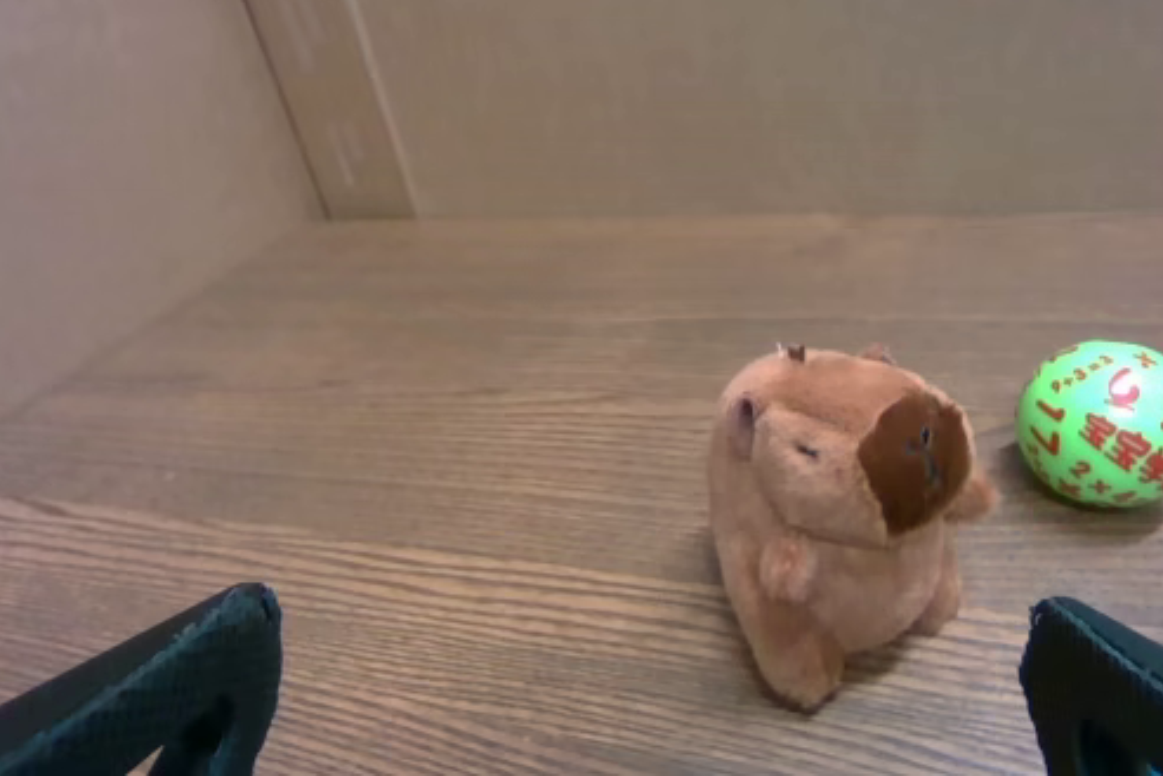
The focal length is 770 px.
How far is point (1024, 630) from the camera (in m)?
0.268
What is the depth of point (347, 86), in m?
0.642
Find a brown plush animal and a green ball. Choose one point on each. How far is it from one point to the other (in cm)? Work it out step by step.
Brown plush animal: pixel (848, 482), depth ≈ 21.0 cm
Green ball: pixel (1109, 409), depth ≈ 27.8 cm
Gap across the image ≈ 11.4 cm
Depth gap = 27.8 − 21.0 = 6.8 cm
Total distance = √(gap across the image² + depth gap²) = √(11.4² + 6.8²) = 13.3 cm
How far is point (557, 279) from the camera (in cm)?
55.6
